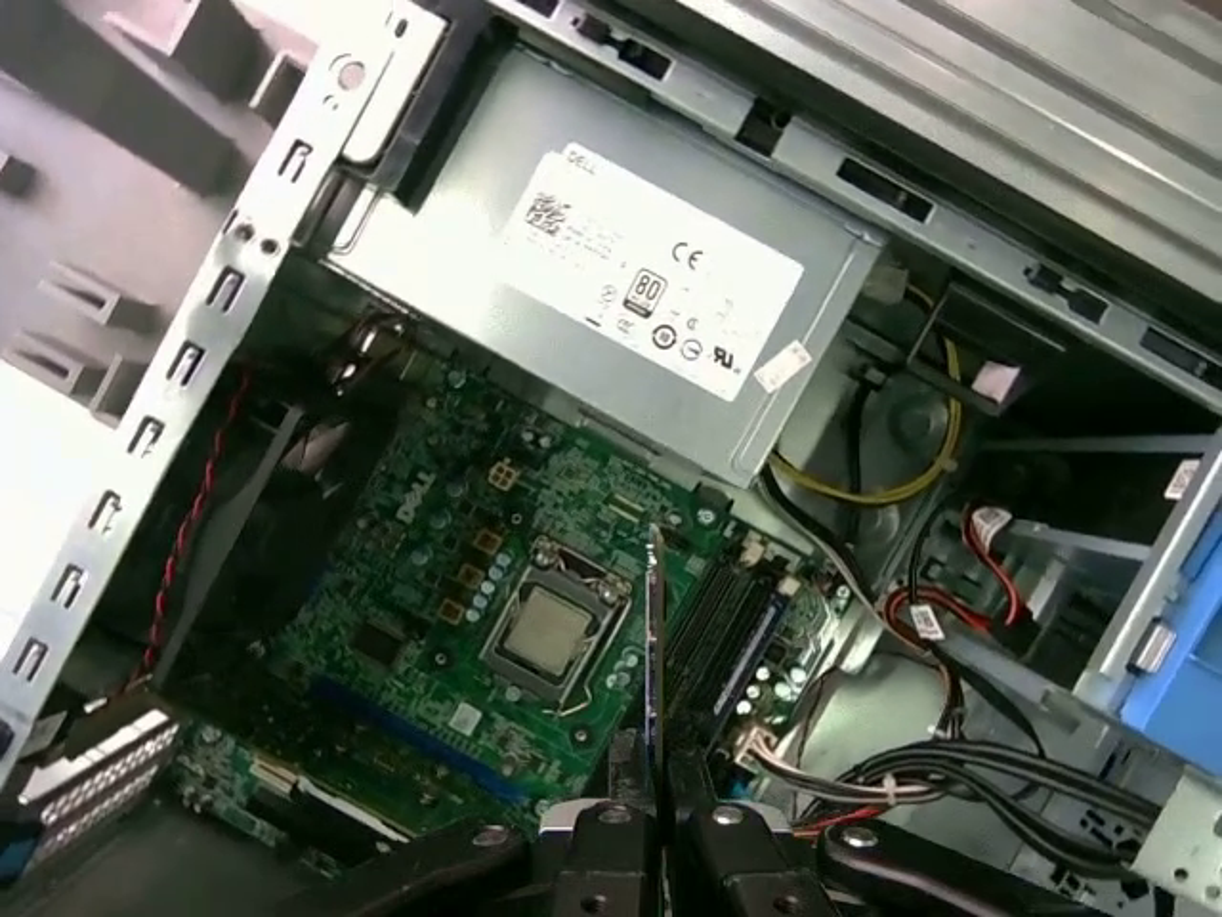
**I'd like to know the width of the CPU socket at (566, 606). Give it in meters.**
0.048 m

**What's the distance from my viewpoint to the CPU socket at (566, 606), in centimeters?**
34.6 cm

